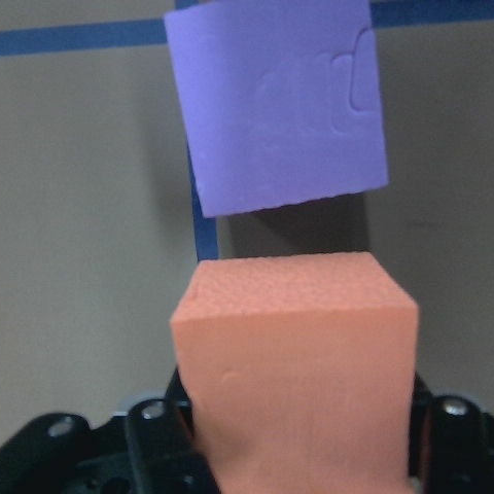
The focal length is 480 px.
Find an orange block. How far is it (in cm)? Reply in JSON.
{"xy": [294, 347], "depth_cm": 11.4}
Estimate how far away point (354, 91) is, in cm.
13.8
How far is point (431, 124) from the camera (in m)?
0.20
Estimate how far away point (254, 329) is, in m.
0.11
